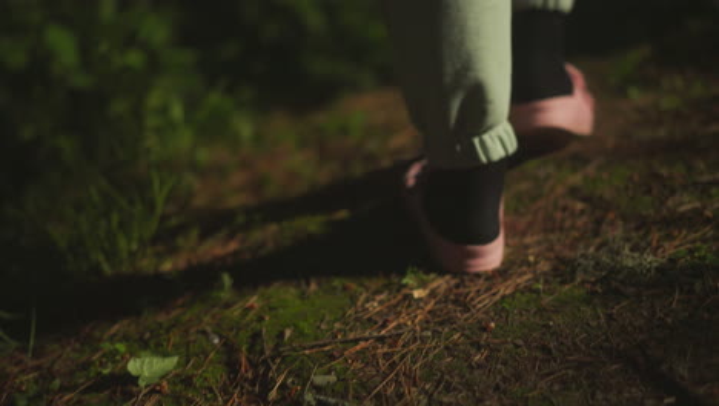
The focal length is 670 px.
How far is the pink slipper located at x=444, y=246 from me, looking through this camera?
A. 130.4 cm
B. 82.3 cm
Answer: B.
What's the length of the vector from the pink slipper located at x=444, y=246 to the dark sock located at x=538, y=56?
A. 9.0 cm
B. 15.6 cm
C. 26.9 cm
Answer: C.
How far off is the dark sock located at x=538, y=56 from whoever took this picture?
A. 84.7 cm
B. 140.4 cm
C. 232.9 cm
Answer: A.
is the camera less than 30 cm away from point x=695, y=265
A. Yes
B. No
Answer: B.
How far off is the broad green leaf located at x=151, y=368 from whoever took this picture?
A. 72.5 cm
B. 104.0 cm
Answer: A.
